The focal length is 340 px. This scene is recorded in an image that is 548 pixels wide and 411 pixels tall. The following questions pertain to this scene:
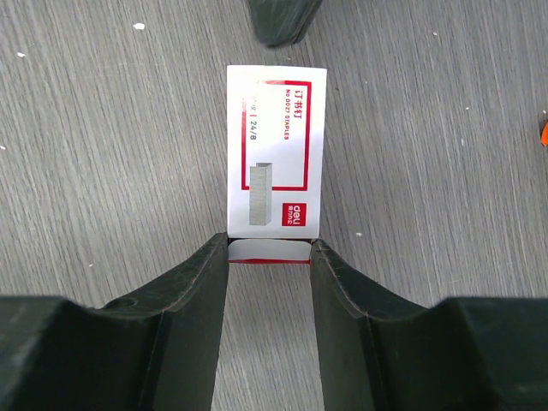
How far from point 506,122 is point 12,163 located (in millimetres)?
297

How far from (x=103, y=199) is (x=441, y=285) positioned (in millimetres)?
214

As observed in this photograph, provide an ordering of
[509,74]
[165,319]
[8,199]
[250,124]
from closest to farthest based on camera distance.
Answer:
[165,319]
[250,124]
[8,199]
[509,74]

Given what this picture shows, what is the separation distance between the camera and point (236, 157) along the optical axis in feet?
0.428

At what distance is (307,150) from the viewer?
0.130m

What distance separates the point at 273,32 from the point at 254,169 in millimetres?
48

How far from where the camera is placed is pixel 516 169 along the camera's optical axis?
8.75 inches

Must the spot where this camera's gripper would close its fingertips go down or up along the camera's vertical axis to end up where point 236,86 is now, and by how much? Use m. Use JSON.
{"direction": "up", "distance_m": 0.063}

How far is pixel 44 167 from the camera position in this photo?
0.586 feet

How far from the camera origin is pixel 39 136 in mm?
177

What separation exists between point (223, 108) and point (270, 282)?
0.106m

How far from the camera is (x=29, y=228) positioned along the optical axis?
0.179 m

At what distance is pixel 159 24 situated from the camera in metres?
0.183

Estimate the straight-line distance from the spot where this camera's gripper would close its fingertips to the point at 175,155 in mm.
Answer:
81

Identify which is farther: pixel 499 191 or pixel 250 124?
pixel 499 191

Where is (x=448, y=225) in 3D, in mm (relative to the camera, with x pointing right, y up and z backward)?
(113, -13, -217)

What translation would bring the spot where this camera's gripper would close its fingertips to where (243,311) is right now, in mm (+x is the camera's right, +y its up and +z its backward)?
(-16, -45, -50)

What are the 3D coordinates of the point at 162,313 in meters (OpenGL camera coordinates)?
(-0.022, -0.021, -0.066)

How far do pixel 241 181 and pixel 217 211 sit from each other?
0.066m

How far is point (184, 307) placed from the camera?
74 millimetres

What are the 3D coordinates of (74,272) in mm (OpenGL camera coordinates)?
(-111, -37, -184)

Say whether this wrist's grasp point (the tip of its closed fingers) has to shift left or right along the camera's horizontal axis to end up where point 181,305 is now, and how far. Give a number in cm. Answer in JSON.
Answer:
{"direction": "left", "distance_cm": 1.8}

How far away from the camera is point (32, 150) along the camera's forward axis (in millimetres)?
177

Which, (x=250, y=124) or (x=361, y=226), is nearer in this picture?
(x=250, y=124)

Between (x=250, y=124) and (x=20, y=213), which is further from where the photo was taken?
(x=20, y=213)

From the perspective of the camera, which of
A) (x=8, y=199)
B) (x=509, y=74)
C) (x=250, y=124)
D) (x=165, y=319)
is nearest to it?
(x=165, y=319)

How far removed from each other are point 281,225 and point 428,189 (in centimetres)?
12.4
